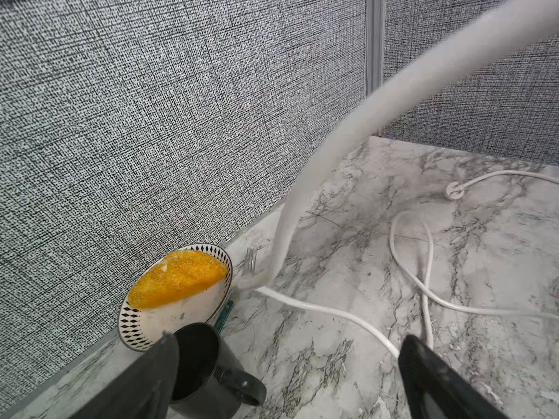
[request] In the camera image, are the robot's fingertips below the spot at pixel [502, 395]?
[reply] No.
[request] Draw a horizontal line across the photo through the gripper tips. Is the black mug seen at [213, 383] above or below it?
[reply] In the photo, the black mug seen at [213, 383] is below the gripper tips.
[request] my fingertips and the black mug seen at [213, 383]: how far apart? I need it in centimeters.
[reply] Distance is 20.8 cm.
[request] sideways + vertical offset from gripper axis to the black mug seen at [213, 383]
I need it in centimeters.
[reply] The gripper should go 7.4 cm to the left and 17.5 cm down.
